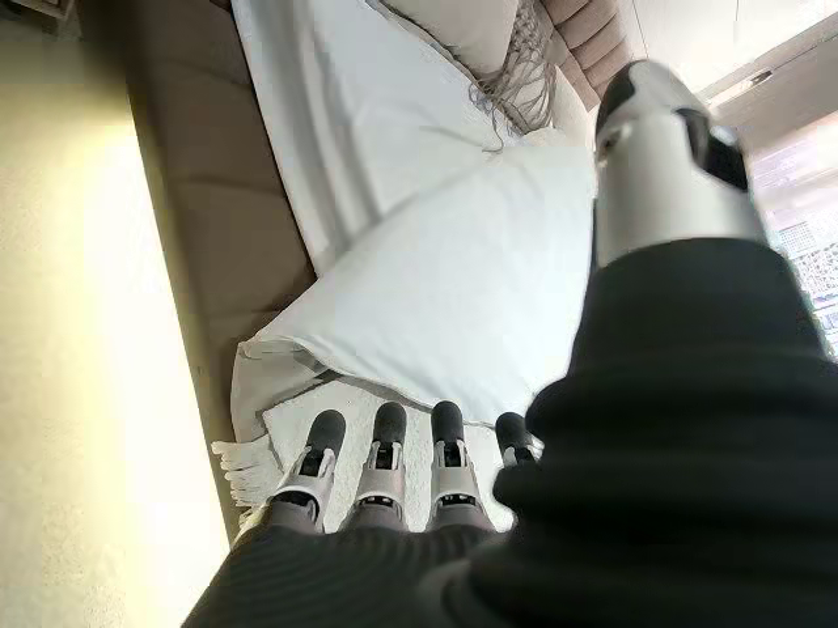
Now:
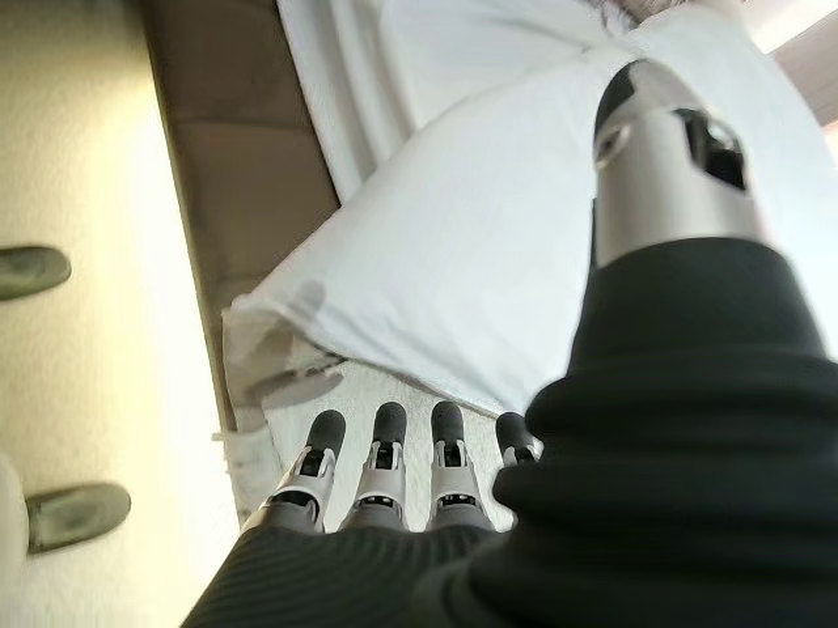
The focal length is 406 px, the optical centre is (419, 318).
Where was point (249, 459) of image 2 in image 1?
[249, 464]
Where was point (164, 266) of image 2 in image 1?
[125, 299]
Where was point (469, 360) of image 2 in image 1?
[433, 376]
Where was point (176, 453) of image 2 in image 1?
[136, 478]
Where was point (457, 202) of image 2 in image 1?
[421, 266]
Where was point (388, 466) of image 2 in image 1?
on the gripper
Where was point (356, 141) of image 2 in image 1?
[325, 208]
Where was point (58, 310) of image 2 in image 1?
[18, 339]
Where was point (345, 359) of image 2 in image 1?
[337, 378]
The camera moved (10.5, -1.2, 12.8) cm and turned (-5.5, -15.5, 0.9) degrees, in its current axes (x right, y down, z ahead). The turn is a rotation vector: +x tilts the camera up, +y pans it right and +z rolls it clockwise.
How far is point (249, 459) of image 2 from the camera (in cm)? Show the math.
Match in image 1: (249, 464)
Lens distortion: small
With the camera's turn undone = (249, 464) rotated by (5.5, 15.5, -0.9) degrees = (372, 414)
Disparity in x = 372 - 249 = 123 px
Pixels from centre = 372 - 419 = -47 px
Depth = (focal length * move right - pixels from centre * move ahead) / disparity = (406 * 10.5 - (-47) * 12.8) / 123 = (4263 - (-601.6)) / 123 = 4864.6 / 123 = 39.5 cm
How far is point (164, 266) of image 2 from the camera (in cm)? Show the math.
Match in image 1: (125, 299)
Lens distortion: small
With the camera's turn undone = (125, 299) rotated by (5.5, 15.5, -0.9) degrees = (266, 268)
Disparity in x = 266 - 164 = 102 px
Pixels from centre = 266 - 419 = -153 px
Depth = (focal length * move right - pixels from centre * move ahead) / disparity = (406 * 10.5 - (-153) * 12.8) / 102 = (4263 - (-1958.4)) / 102 = 6221.4 / 102 = 61.0 cm
